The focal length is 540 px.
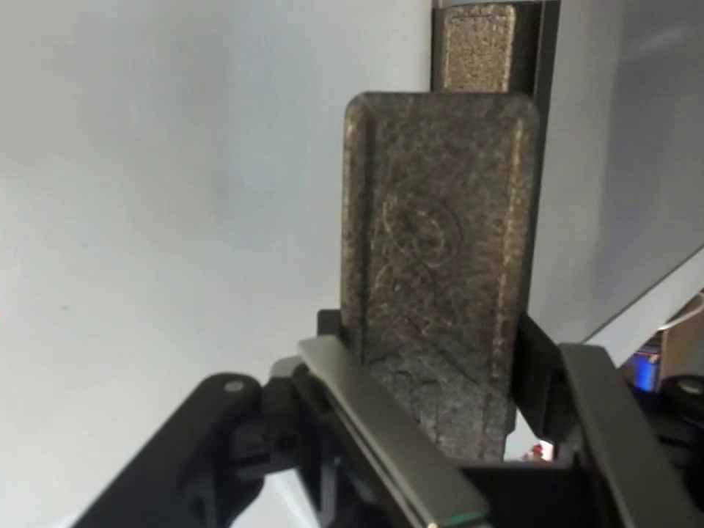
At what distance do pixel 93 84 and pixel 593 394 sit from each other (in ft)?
0.725

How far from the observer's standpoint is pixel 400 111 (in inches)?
5.47

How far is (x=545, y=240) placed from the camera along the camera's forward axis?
0.570 metres

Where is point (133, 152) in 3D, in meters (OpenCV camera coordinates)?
(-0.102, -0.052, 0.246)

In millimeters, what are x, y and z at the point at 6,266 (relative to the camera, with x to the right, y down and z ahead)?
(-145, 1, 219)

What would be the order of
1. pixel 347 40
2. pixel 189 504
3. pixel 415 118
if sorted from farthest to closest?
pixel 347 40 > pixel 415 118 > pixel 189 504

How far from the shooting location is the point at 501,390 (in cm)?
15.5

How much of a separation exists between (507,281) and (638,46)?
0.586m

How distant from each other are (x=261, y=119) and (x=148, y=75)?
67 mm

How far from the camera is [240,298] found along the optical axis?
0.311 meters

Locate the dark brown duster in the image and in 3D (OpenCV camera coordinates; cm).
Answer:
(440, 221), at (2.4, -1.2, 14.6)

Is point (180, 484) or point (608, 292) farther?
point (608, 292)

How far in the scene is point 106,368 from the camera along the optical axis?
0.860 feet

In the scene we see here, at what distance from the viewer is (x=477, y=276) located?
0.490 feet

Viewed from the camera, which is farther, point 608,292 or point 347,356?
point 608,292

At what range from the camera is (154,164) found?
25.4 centimetres

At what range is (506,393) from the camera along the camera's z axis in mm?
155

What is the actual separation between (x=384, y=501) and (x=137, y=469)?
40mm
